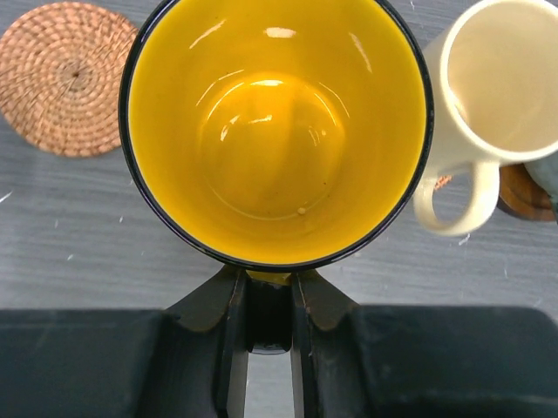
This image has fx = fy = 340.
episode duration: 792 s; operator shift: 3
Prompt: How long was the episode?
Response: The episode lasted 792 s.

Prompt: What depth does the camera see point (487, 122) at? A rough figure will do. Don't use digits.
Response: two hundred eighteen millimetres

Prompt: What is the direct line distance between the spot seen at (65, 79) and the orange-yellow cup seen at (275, 131)? A rough figure will do. Don't use digits.
Response: one hundred seventy-one millimetres

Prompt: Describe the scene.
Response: A dark gripper holds a yellow cup with a black rim above a grey wood-grain surface. A round woven coaster lies at the upper left, and a cream mug with a handle is at the upper right. Part of a brown wooden item and a grey-green object show at the right edge.

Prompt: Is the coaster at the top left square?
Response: No, it's round.

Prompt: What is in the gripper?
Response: The gripper is holding a yellow cup with a dark rim.

Prompt: Which of the two, the spot seen at (65, 79) or point (236, 311), is further from the camera?
Response: the spot seen at (65, 79)

